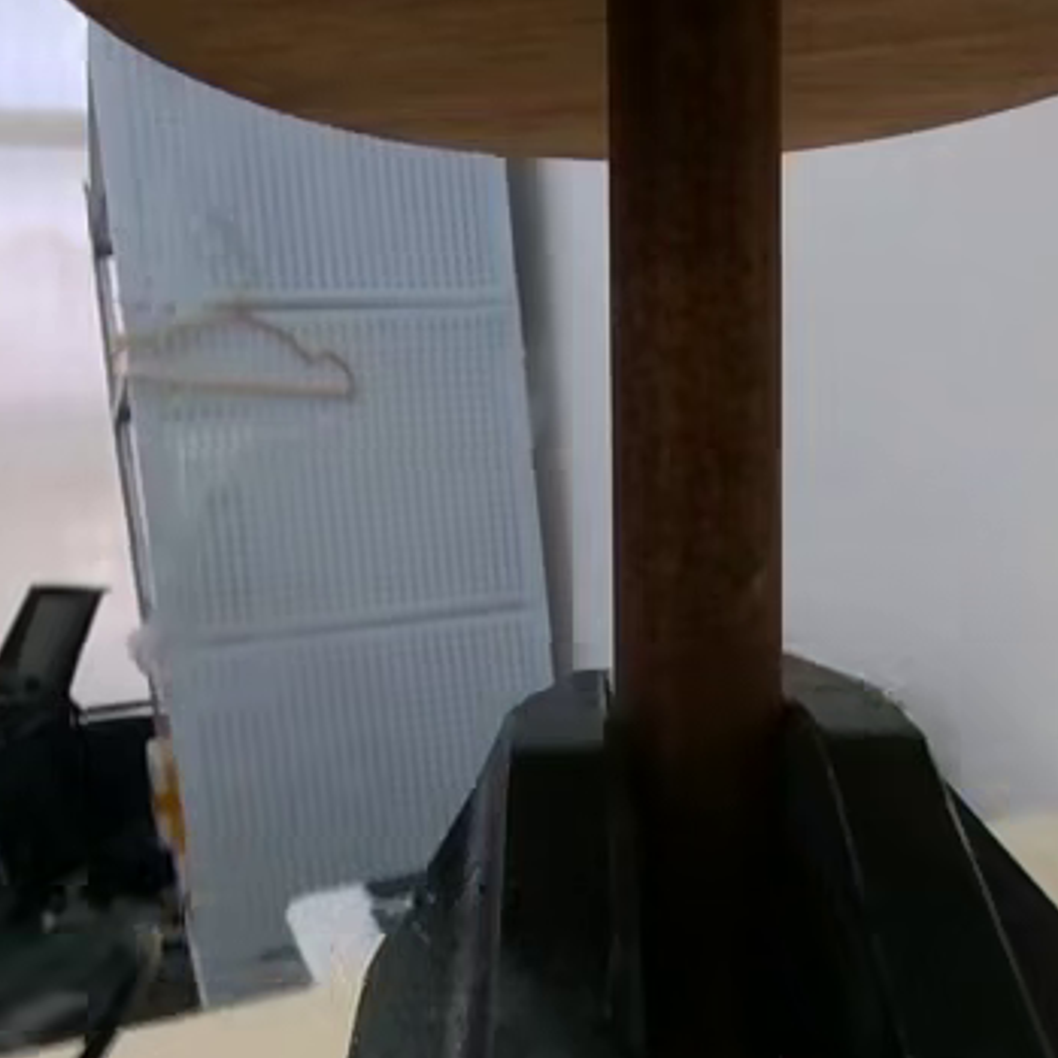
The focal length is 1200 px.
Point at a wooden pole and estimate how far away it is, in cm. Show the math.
Location: (689, 1)
Endpoints: (615, 630), (779, 628)
Size in pixels = √((779 - 615)² + (630 - 628)²) = 164 px
Real size ≈ 1.1 cm
Depth = focal length · real size / size in pixels = 1200 · 1.1 / 164 = 8.0 cm
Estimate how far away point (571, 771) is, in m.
0.076
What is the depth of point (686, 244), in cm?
8.3
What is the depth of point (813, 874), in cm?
7.0
